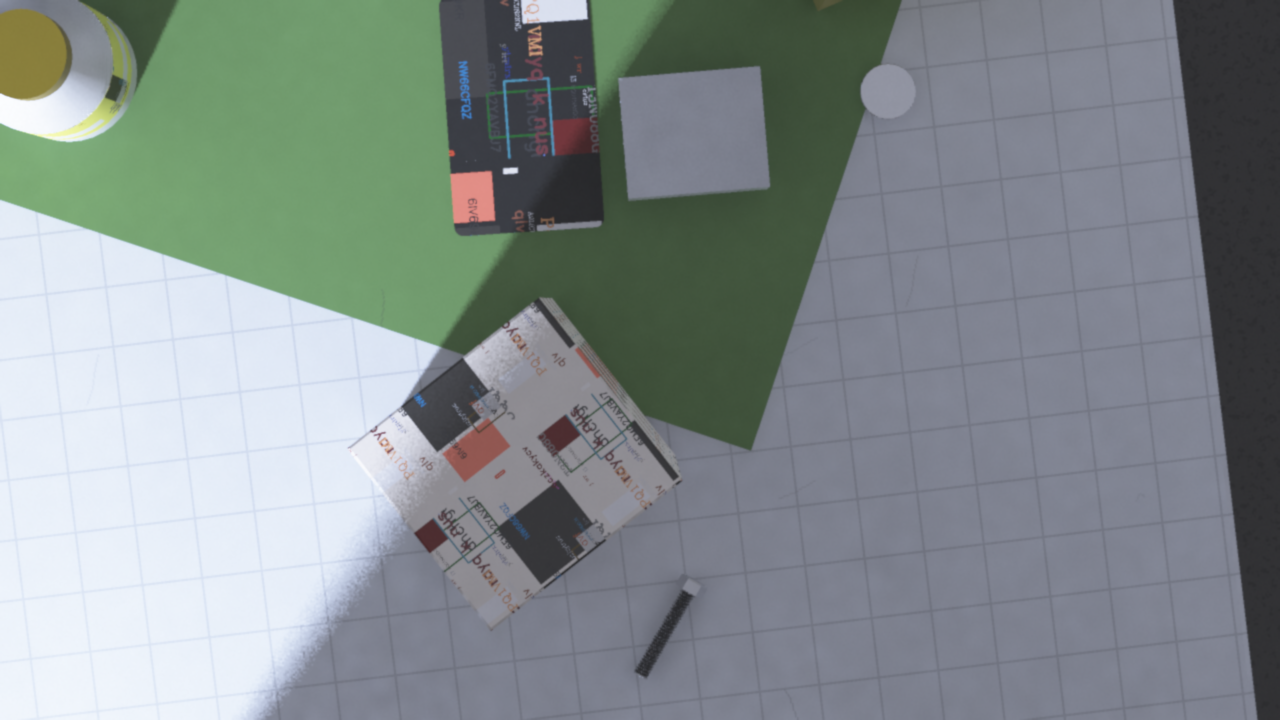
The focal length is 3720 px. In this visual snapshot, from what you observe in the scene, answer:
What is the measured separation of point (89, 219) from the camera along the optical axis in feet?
4.392

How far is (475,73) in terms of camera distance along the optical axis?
1.337 metres

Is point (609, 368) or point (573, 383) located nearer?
point (573, 383)

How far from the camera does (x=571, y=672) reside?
134.3 cm

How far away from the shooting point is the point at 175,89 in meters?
1.338

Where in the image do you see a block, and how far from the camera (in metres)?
(694, 133), 1.308 metres

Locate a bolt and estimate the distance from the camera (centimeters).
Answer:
(670, 623), 133.6 centimeters

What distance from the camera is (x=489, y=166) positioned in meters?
1.338

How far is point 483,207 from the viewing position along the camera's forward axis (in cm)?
133.8

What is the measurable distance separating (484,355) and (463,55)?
21.9 centimetres

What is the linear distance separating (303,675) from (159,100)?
0.213 m

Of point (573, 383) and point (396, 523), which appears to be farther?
point (396, 523)

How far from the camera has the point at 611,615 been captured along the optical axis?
134.3 centimetres

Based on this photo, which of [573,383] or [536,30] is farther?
[536,30]

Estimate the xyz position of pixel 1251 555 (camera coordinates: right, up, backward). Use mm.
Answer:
(320, -102, -1951)

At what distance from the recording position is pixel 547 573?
45.24 inches

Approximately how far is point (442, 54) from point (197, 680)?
24.2 cm

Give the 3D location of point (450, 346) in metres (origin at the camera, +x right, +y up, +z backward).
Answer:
(-0.068, 0.005, -1.340)

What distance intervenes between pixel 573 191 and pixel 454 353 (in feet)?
0.237
